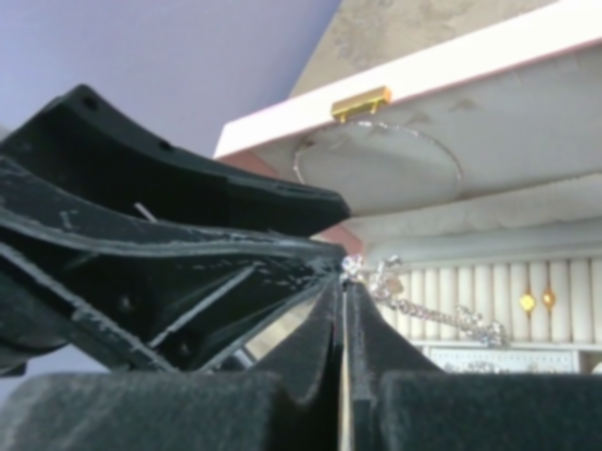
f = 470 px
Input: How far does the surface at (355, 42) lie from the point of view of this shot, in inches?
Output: 24.0 in
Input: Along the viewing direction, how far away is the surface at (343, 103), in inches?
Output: 9.2 in
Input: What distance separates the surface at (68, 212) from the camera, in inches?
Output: 6.0 in
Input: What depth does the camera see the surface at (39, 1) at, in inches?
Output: 19.5 in
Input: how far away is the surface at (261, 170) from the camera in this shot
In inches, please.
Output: 12.7 in
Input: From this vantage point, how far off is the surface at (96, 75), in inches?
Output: 21.7 in
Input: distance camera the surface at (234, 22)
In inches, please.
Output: 24.1 in
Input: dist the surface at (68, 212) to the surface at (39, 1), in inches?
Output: 17.5 in
